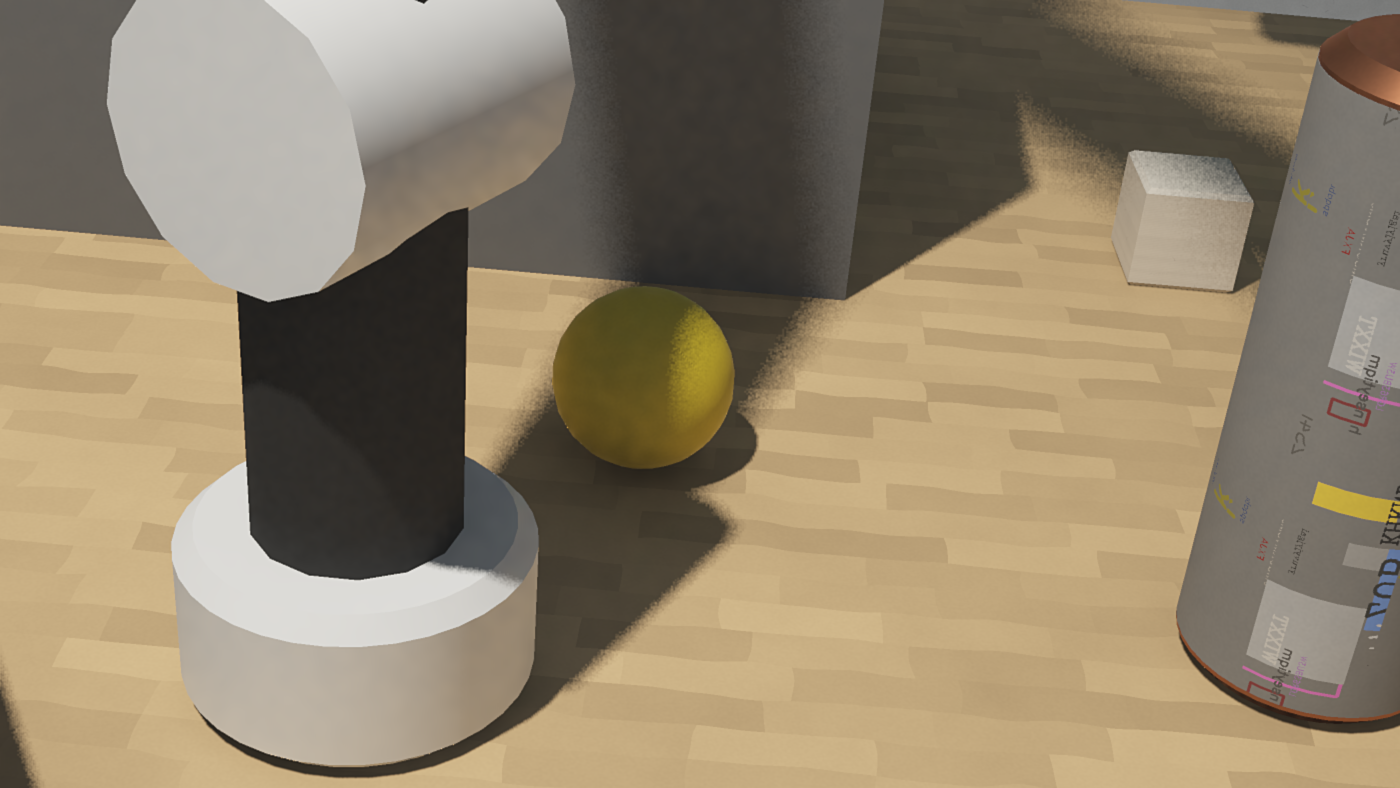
Input: Guess how far the ball seen at (643, 377) is from the lens.
Output: around 407 mm
Input: Not the pixel distance, the real one: how far is the block seen at (1181, 221) from the ball seen at (643, 377)?
Output: around 203 mm
Input: how far away is the block seen at (1181, 221) from the camera in this shot
Output: around 532 mm
Input: Please tell me whether the point at (1343, 593) or the point at (260, 137) is farther from the camera.
Output: the point at (1343, 593)
Input: Is the point at (473, 542) further away from the camera than the point at (522, 491)? True or false?
Output: false
Input: Does the point at (623, 128) fall at a range of less than 700 mm from the camera? True or false?
Output: true
Input: Which has more distance from the camera: the point at (18, 98) or the point at (395, 454)?
Output: the point at (18, 98)
